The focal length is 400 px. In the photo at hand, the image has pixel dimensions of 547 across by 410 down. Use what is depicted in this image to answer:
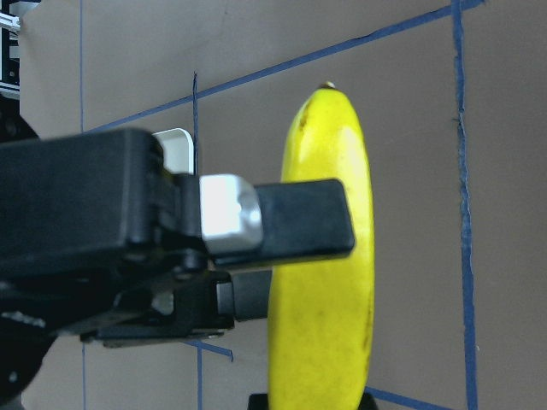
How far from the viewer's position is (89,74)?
87.9 centimetres

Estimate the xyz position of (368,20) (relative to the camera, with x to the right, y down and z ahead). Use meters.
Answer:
(0.106, -0.207, 0.445)

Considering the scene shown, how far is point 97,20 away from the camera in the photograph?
86.0 cm

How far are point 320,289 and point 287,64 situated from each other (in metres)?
0.439

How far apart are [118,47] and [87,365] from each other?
682 mm

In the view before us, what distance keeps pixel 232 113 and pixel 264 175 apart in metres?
0.115

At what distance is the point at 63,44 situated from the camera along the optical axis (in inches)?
38.20

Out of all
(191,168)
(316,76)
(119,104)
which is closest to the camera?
(316,76)

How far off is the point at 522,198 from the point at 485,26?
0.536 ft

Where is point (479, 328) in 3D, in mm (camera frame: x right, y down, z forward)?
(191, 117, 369)

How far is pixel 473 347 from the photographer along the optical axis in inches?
14.64

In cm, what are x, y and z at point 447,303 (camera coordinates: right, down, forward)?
(16.9, 9.8, 38.7)

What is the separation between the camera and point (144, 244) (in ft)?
0.313

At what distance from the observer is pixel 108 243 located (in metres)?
0.092

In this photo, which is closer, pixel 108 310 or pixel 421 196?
pixel 108 310

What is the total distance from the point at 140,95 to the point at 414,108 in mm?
529

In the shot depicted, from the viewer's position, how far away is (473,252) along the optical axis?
1.223ft

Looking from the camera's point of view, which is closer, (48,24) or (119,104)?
(119,104)

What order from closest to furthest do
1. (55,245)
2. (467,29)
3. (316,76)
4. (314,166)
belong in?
1. (55,245)
2. (314,166)
3. (467,29)
4. (316,76)

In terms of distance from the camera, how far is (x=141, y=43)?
0.744m

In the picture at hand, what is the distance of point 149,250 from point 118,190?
0.65 inches

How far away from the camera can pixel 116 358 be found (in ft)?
2.578

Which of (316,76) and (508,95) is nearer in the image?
(508,95)
